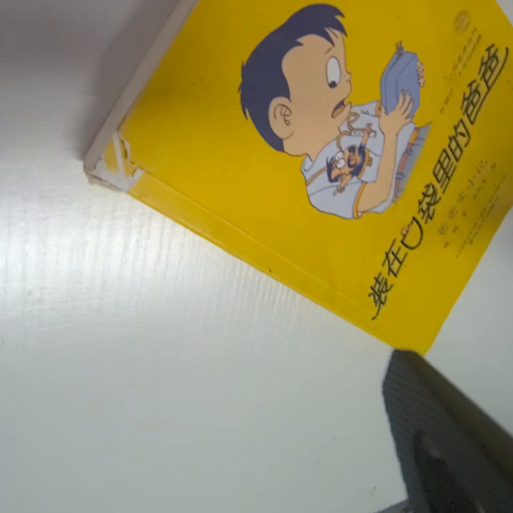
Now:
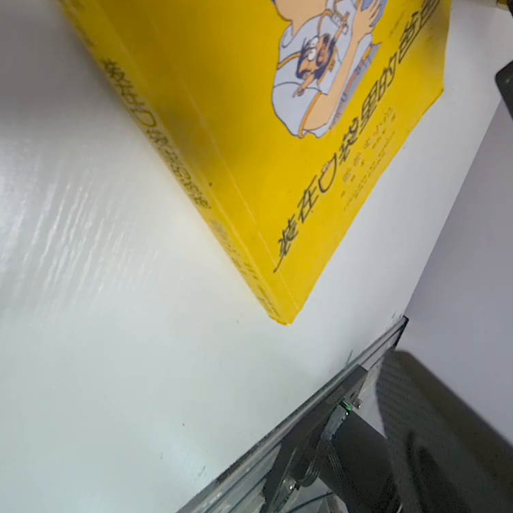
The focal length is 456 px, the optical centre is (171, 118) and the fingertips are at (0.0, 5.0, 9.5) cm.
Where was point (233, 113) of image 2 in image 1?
[274, 225]
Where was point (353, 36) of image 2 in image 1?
[387, 133]
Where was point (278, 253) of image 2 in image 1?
[373, 304]
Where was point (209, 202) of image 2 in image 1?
[282, 282]
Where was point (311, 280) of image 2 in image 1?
[439, 319]
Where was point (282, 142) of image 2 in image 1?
[338, 227]
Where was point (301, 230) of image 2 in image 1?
[396, 282]
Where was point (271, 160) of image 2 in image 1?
[331, 241]
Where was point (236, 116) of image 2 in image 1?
[279, 225]
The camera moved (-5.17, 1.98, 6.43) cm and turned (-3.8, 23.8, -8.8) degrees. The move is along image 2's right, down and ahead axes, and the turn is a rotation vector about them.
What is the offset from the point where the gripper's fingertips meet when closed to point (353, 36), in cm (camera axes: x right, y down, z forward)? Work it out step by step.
In image 1: (387, 133)
Lens distortion: small
Without the rotation = (387, 133) rotated by (3.8, -23.8, 8.8) degrees = (182, 118)
Shift in x = 182 − 353 = -171 px
Pixels from centre = 182 − 171 = 11 px
Depth = (focal length × move right − pixels from centre × move ahead) / shift = (456 × (-5.17) − 11 × 6.43) / (-171) = (-2357.52 − 70.73) / (-171) = -2428.25 / (-171) = 14.2 cm
Right of the camera ≈ 5.7 cm
Down from the camera ≈ -2.4 cm
Offset = (right, down, depth) − fingertips = (5.7, -2.4, 14.2) − (0.0, 5.0, 9.5) = (5.7, -7.4, 4.7) cm
Would closing now pinch that exact spot? no
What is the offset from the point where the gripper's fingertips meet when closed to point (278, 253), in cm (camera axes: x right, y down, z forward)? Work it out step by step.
In image 1: (373, 304)
Lens distortion: small
Without the rotation = (373, 304) rotated by (3.8, -23.8, 8.8) degrees = (145, 269)
Shift in x = 145 − 278 = -133 px
Pixels from centre = 145 − 171 = -26 px
Depth = (focal length × move right − pixels from centre × move ahead) / shift = (456 × (-5.17) − (-26) × 6.43) / (-133) = (-2357.52 − (-167.18)) / (-133) = -2190.34 / (-133) = 16.5 cm
Right of the camera ≈ 3.9 cm
Down from the camera ≈ 4.6 cm
Offset = (right, down, depth) − fingertips = (3.9, 4.6, 16.5) − (0.0, 5.0, 9.5) = (3.9, -0.4, 7.0) cm
Would closing now pinch that exact spot? no
